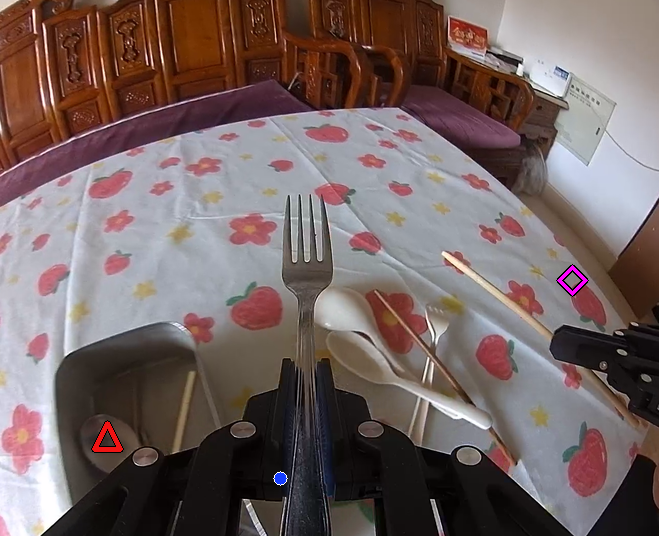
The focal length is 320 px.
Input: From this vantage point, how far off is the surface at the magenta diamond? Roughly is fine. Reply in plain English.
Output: The range from the camera to the surface at the magenta diamond is 366 millimeters.
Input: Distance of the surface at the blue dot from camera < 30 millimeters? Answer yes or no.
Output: No
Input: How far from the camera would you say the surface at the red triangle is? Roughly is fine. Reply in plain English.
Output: Judging by eye, the surface at the red triangle is 159 millimeters from the camera.
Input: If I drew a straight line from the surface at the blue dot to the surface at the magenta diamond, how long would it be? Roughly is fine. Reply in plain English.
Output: distance from the surface at the blue dot to the surface at the magenta diamond is roughly 483 millimeters
